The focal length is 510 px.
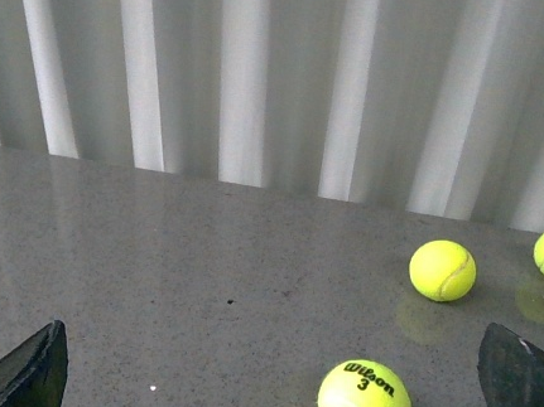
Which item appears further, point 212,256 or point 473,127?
point 473,127

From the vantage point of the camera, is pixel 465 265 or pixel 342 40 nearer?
pixel 465 265

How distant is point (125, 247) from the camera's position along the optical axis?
60.2 centimetres

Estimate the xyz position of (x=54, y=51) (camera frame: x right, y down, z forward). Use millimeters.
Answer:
(-325, -229, 740)

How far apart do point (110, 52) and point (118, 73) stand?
0.105ft

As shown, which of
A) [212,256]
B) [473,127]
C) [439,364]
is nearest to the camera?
[439,364]

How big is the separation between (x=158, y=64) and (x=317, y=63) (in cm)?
22.0

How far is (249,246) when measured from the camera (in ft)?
2.064

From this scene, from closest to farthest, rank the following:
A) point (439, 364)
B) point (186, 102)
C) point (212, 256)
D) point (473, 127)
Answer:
point (439, 364) → point (212, 256) → point (473, 127) → point (186, 102)

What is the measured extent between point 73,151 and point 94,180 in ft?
0.348

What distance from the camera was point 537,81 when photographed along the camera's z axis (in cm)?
64.7

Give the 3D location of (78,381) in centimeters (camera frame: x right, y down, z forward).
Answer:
(-16.6, 15.3, 41.2)

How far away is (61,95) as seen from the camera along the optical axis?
2.556ft

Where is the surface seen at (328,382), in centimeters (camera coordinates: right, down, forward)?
(4.3, 13.6, 38.0)

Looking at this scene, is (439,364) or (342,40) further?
(342,40)

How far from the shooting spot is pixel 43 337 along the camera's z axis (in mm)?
86

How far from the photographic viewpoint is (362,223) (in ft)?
2.312

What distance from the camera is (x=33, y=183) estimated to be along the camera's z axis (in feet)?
2.411

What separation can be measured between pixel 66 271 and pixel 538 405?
543 millimetres

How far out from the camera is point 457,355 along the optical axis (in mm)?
487

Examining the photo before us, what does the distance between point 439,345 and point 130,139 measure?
1.801ft

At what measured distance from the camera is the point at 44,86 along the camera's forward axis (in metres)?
0.776

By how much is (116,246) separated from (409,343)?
351mm
